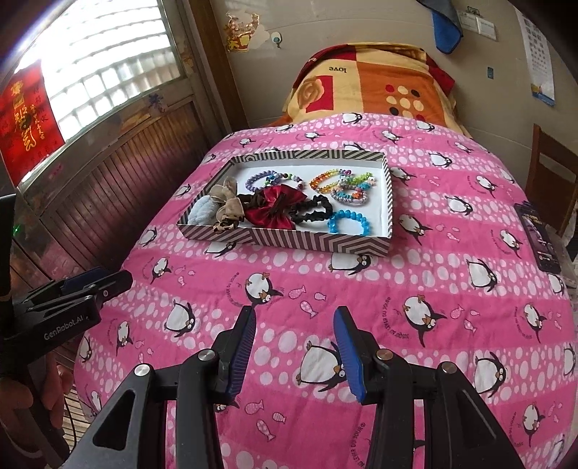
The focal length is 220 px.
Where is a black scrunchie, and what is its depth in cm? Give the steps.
Position in the image: (316, 215)
Opposite edges: (288, 214), (331, 205)
Apparent span = √((331 − 288)² + (214 − 205)²) = 44 px
Actual span ≈ 6.5 cm
Distance = focal length × actual span ÷ apparent span = 220 × 6.5 ÷ 44 = 32.5 cm
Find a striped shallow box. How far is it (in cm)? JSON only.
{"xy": [281, 238], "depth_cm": 28.5}
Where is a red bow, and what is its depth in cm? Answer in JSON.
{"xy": [280, 197], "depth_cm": 33.4}
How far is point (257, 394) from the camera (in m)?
0.188
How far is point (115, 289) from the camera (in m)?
0.142
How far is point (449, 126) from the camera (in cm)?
42.2
